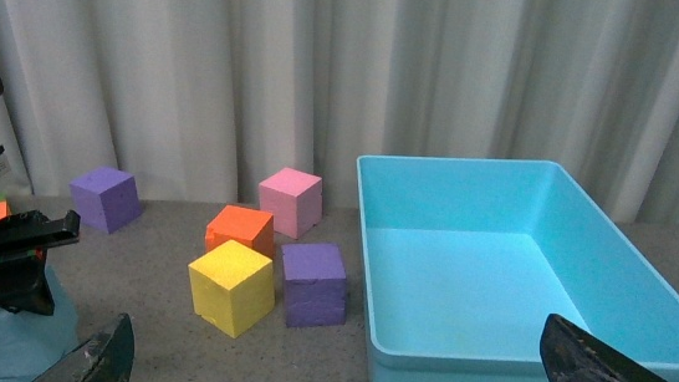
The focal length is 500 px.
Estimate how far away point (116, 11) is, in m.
0.618
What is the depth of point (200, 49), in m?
0.610
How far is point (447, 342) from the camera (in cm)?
47.1
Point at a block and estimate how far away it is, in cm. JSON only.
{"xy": [231, 279], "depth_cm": 46.3}
